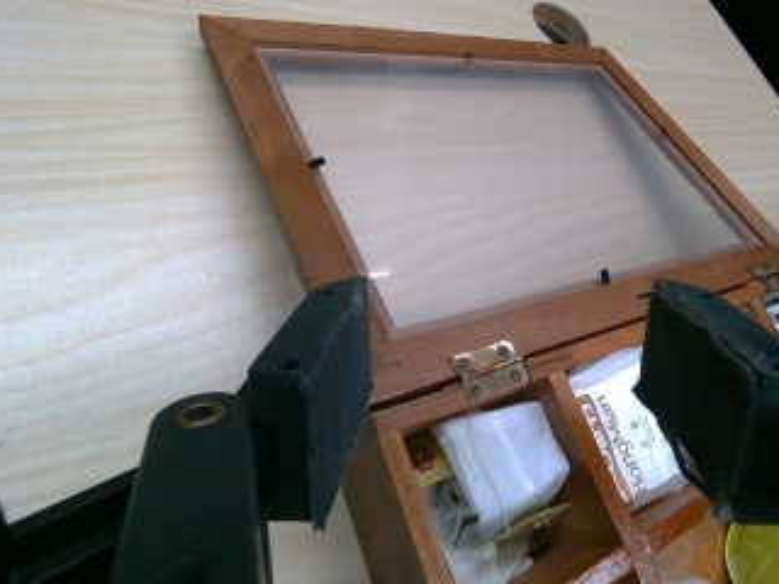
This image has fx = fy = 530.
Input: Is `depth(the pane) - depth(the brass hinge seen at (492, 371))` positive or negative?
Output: positive
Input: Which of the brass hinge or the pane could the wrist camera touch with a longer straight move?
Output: the pane
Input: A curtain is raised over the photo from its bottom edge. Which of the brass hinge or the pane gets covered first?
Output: the brass hinge
